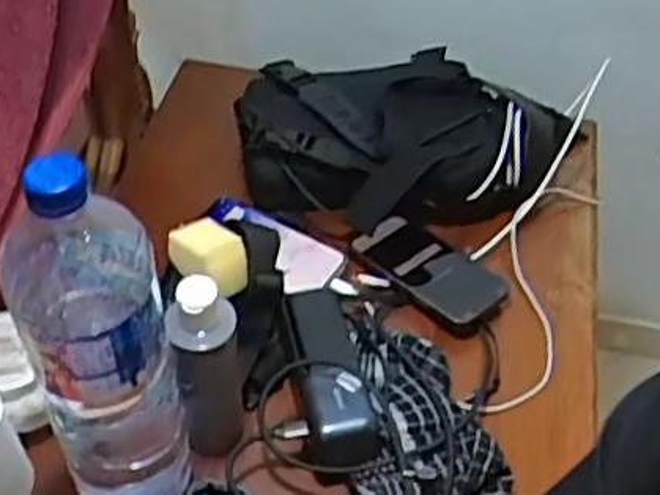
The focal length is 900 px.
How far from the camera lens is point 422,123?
853 millimetres

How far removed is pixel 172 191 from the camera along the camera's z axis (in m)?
0.995

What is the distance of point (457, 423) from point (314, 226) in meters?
0.258

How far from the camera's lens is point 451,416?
0.697 m

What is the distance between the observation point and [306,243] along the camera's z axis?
830 mm

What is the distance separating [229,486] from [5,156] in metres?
0.293

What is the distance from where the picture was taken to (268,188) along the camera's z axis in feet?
2.871

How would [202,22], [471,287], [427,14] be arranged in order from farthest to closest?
[427,14], [202,22], [471,287]

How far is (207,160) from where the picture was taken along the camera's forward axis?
3.292 ft

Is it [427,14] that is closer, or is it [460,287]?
[460,287]

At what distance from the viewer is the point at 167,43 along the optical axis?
1128mm

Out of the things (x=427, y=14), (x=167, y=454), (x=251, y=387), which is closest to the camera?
(x=167, y=454)

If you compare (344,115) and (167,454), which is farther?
(344,115)

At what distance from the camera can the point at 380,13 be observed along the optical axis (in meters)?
1.288

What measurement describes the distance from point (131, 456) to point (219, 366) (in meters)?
0.105

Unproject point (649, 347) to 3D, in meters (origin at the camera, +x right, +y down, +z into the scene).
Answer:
(0.636, 0.199, 1.789)

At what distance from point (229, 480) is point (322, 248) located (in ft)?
0.784

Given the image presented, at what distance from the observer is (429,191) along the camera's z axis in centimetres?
84.4

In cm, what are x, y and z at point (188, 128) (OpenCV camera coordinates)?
(-15.9, -13.3, 100.2)

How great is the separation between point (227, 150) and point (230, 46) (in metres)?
0.246

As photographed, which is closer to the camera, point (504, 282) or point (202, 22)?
point (504, 282)

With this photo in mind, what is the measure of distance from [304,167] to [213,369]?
245 mm

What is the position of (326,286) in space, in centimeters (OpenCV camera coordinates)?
(-0.3, 3.4, 79.5)
